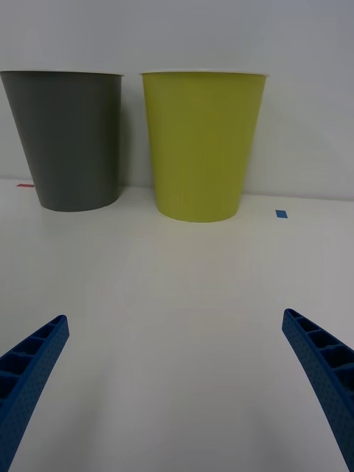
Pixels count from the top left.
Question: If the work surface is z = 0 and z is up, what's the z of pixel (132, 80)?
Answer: 8.6 inches.

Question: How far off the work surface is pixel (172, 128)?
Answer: 6.0 inches.

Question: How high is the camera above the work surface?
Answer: 8.1 inches.

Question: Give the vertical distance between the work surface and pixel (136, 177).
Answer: 0.7 inches.

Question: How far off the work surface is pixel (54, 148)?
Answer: 4.5 inches.

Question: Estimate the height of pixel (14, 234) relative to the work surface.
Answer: 0.0 inches.

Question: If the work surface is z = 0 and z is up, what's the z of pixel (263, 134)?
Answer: 5.0 inches.

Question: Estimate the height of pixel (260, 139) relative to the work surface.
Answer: 4.6 inches.

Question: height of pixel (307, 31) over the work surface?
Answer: 11.7 inches.

